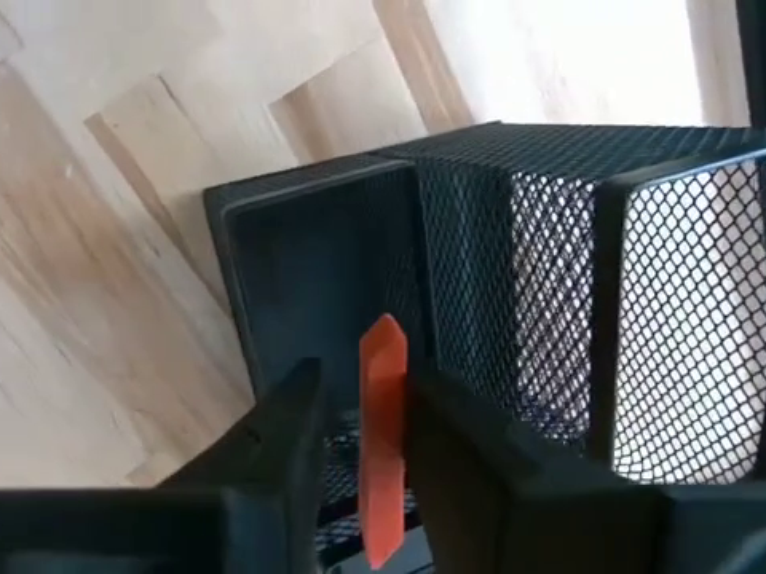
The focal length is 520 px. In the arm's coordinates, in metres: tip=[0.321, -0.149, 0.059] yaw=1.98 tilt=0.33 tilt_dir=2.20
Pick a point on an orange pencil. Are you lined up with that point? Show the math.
Orange pencil: pixel (380, 431)
Where the gripper would land: (287, 287)
Offset right in the picture ≈ -0.005 m (measured in the arm's xy plane; from this camera angle, the point appears right of the landing spot)
Offset up in the picture ≈ -0.003 m
Picture right, in the arm's axes = (cos(yaw), sin(yaw)) = (cos(1.98), sin(1.98)) = (-0.398, 0.917)
Picture up, in the arm's axes = (-sin(yaw), cos(yaw)) = (-0.917, -0.398)
Move = offset right × picture right + offset up × picture up = -0.005 × (-0.398, 0.917) + (-0.003) × (-0.917, -0.398) = (0.005, -0.003) m
Target = tip + move = (0.321, -0.149) + (0.005, -0.003) = (0.326, -0.152) m
Length of the move = √(0.005² + (-0.003)²) = 0.006 m
Lined up (within 0.02 m)? 0.006 < 0.02, so yes
